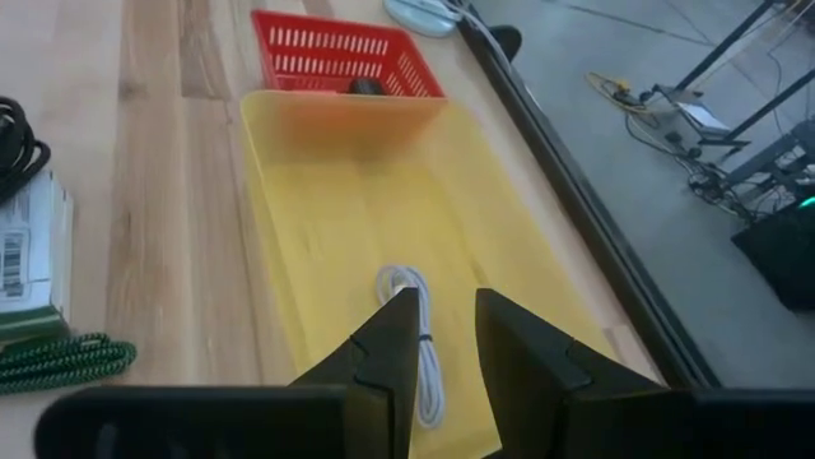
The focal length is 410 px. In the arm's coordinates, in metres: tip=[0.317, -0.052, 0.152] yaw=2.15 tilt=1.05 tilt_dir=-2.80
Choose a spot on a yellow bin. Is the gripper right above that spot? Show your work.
Yellow bin: at (380, 186)
Where the gripper would land: (316, 430)
Error right in the picture ≈ 0.029 m
Error up in the picture ≈ 0.198 m
Picture right, in the arm's axes = (cos(yaw), sin(yaw)) = (cos(2.15), sin(2.15)) = (-0.547, 0.837)
Picture up, in the arm's axes = (-sin(yaw), cos(yaw)) = (-0.837, -0.547)
Move = error right × picture right + error up × picture up = 0.029 × (-0.547, 0.837) + 0.198 × (-0.837, -0.547) = (-0.182, -0.084) m
Target = tip + move = (0.317, -0.052) + (-0.182, -0.084) = (0.135, -0.136) m
Distance to move = √((-0.182)² + (-0.084)²) = 0.200 m
Lined up (within 0.02 m)? 0.200 ≥ 0.02, so no
